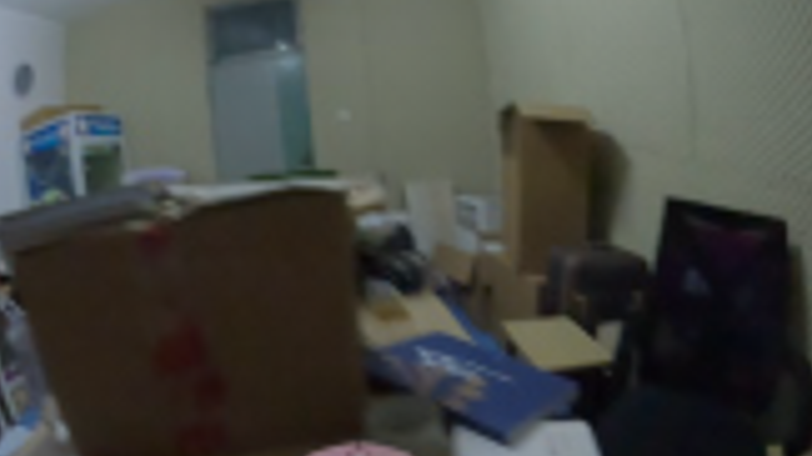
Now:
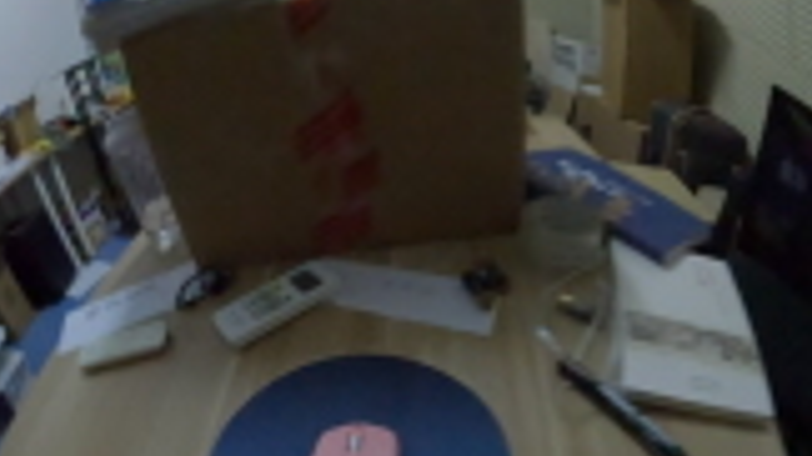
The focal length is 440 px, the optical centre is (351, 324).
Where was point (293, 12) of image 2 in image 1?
[144, 242]
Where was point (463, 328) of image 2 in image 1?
out of view
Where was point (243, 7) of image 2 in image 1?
[104, 236]
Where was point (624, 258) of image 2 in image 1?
[466, 445]
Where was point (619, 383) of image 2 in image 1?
out of view
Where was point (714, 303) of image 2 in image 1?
out of view
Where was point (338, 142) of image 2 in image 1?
[188, 363]
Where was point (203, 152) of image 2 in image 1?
[78, 366]
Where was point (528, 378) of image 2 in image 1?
out of view
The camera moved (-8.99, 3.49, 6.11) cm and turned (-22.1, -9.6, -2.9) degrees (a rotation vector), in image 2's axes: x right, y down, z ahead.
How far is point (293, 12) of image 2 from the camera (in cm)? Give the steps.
In image 1: (144, 242)
Lens distortion: too large to triangulate
Depth by eye ≈ 33.3 cm
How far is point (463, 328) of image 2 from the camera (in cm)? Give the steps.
In image 1: out of view, so can't triangulate
Depth by eye ≈ 40.4 cm
